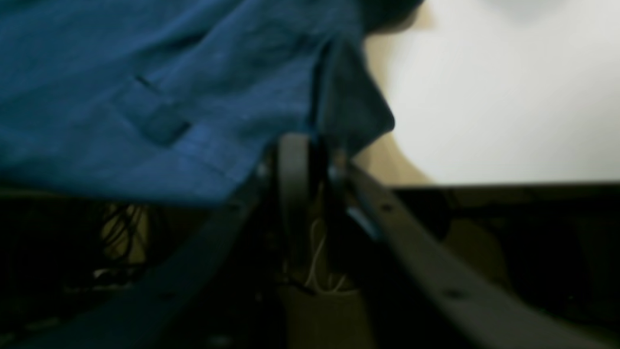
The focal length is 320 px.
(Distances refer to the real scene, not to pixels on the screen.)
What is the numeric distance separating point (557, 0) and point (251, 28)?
0.189 m

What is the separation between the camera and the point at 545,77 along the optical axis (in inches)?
7.55

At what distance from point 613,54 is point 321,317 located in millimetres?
799

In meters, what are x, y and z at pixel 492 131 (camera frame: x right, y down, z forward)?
(0.105, -0.025, 0.187)

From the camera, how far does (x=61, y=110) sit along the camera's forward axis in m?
0.178

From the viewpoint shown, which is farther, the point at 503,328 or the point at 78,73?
the point at 78,73

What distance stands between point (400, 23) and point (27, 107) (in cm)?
21.8

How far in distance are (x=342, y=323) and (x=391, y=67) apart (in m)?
0.790

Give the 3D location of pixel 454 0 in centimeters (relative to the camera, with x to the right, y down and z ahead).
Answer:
(8.9, -10.6, 19.9)

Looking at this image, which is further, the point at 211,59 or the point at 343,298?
the point at 343,298

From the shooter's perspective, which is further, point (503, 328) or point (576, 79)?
point (576, 79)

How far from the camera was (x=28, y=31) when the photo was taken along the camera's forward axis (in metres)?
0.183

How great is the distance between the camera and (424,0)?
199 mm

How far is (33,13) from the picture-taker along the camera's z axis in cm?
18.4

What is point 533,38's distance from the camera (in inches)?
7.70

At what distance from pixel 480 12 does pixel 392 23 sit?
54mm

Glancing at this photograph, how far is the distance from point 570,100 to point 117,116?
25.8 cm

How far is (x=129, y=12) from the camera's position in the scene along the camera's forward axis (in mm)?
185

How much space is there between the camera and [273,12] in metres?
0.166

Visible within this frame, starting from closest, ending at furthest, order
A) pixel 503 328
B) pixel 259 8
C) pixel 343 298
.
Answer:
pixel 503 328, pixel 259 8, pixel 343 298

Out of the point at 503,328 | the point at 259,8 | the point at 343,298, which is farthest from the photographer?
the point at 343,298

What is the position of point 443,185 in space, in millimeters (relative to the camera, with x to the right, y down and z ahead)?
(75, 6, 182)

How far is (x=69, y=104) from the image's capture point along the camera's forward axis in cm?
17.9
